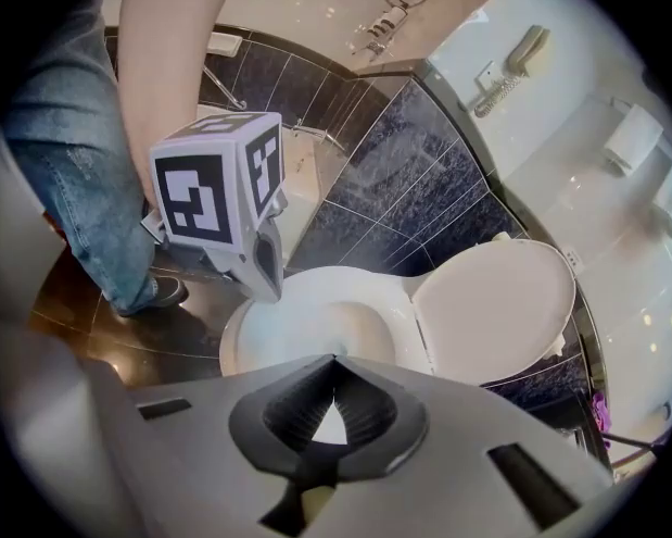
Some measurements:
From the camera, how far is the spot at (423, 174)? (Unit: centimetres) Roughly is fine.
About 45 cm

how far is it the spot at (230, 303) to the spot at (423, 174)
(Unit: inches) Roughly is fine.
About 35 in

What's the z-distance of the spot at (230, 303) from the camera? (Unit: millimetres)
About 639 mm

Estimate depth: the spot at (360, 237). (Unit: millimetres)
About 686 mm

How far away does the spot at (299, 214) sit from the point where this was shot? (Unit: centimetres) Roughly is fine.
About 57 cm

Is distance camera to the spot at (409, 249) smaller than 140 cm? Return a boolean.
True

